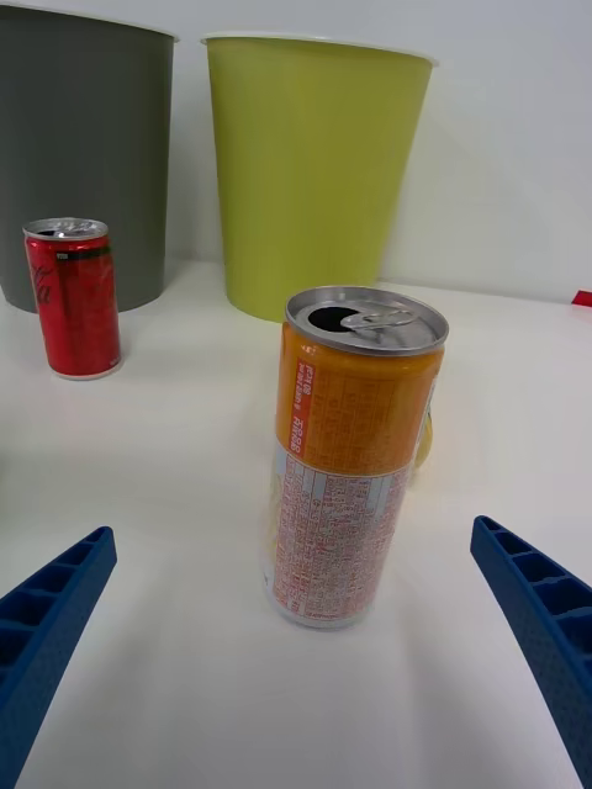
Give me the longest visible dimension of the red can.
The real-world length of the red can comes to approximately 4 inches.
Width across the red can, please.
In reality, the red can is 2 inches wide.
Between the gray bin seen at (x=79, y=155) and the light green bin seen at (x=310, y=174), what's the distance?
The distance of the gray bin seen at (x=79, y=155) from the light green bin seen at (x=310, y=174) is about 7 inches.
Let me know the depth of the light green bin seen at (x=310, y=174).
Along the camera's viewing axis, the light green bin seen at (x=310, y=174) is 16 inches out.
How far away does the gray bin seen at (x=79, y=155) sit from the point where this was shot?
The gray bin seen at (x=79, y=155) has a depth from the camera of 15 inches.
